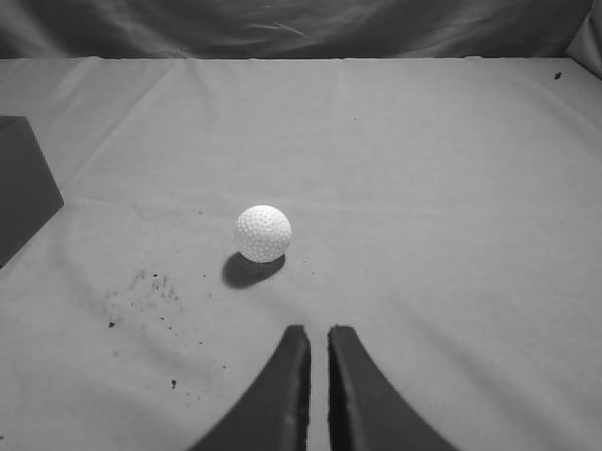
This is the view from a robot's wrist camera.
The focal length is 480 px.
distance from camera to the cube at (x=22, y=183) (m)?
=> 0.363
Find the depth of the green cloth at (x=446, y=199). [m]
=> 0.392
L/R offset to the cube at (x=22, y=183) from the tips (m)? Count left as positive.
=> +0.212
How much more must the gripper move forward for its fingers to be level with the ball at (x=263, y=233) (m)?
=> 0.184
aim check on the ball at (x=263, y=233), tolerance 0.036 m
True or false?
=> False
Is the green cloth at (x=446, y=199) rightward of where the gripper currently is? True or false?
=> True
